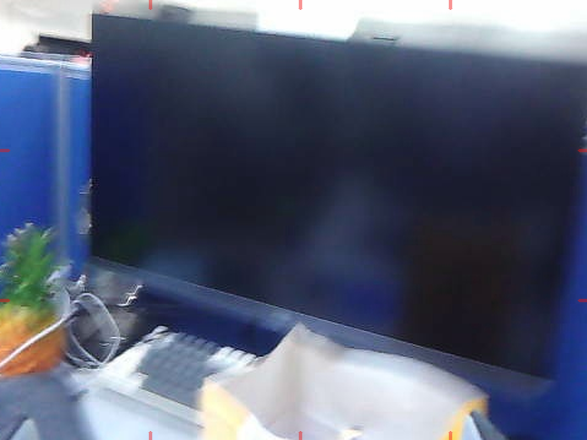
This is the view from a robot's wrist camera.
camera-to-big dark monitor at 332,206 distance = 64.5 centimeters
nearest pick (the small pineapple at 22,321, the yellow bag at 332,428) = the yellow bag
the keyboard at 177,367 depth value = 81.7 centimeters
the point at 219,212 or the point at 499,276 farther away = the point at 219,212
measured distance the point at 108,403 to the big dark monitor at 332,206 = 43.6 centimeters
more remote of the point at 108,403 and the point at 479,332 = the point at 108,403
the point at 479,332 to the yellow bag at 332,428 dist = 25.6 centimeters
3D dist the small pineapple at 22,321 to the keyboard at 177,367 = 22.0 centimeters
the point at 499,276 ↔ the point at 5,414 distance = 61.8 centimeters
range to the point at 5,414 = 71.3 centimeters
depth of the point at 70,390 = 78.4 centimeters
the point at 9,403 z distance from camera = 73.5 centimeters
